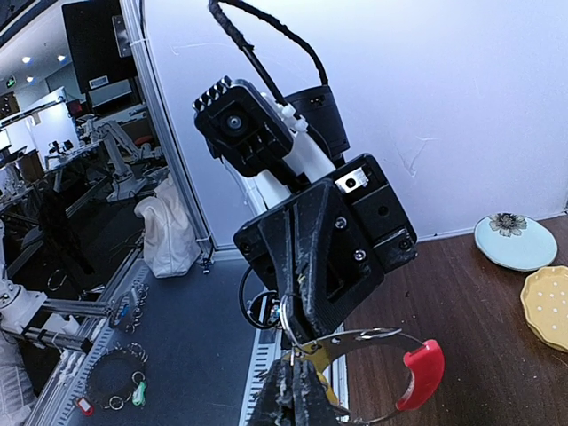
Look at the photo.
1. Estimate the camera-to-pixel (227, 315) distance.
54.9 centimeters
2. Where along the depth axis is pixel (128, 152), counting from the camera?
111.9 centimeters
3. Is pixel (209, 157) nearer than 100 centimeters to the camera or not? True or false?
true
